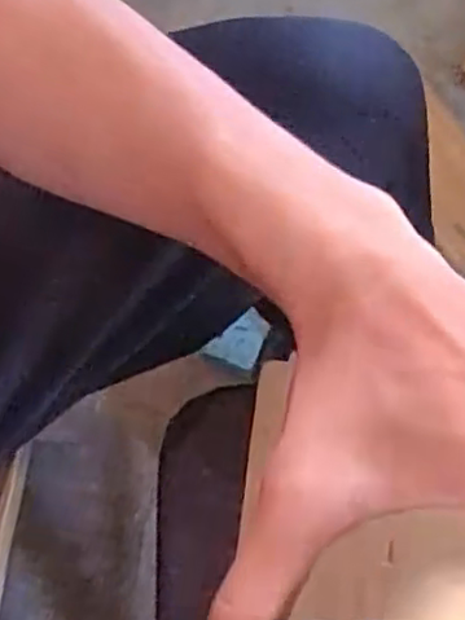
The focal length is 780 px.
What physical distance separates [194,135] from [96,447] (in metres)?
0.619

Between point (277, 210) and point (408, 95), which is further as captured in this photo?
point (408, 95)

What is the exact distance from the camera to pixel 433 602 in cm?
18.4

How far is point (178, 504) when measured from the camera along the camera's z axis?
38.9cm

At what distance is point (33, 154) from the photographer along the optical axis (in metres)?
0.323

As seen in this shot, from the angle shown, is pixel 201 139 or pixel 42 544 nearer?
pixel 201 139

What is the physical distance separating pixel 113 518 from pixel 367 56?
0.589m

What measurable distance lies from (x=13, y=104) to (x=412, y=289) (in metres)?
0.186

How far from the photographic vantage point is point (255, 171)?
261mm

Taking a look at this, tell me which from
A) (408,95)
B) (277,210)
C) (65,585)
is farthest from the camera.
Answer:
(65,585)

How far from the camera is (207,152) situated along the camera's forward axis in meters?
0.269

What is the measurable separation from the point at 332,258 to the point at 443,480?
0.242 ft

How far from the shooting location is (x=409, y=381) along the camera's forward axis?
0.211m

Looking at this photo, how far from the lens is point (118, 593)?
0.814 meters

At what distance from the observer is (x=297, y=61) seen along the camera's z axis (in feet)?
1.306

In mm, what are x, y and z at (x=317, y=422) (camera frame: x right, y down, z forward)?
(23, 30, 218)

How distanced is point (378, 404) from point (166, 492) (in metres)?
0.201

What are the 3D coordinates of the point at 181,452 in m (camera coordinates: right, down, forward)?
(-0.023, 0.066, 0.396)

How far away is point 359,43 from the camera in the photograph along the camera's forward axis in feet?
1.237

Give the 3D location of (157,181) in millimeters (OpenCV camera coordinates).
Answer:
(-27, -46, 279)

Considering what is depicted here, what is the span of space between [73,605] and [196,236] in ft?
2.034

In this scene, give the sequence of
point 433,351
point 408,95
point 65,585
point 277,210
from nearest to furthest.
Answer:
1. point 433,351
2. point 277,210
3. point 408,95
4. point 65,585

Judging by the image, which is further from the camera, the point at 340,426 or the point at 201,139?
the point at 201,139
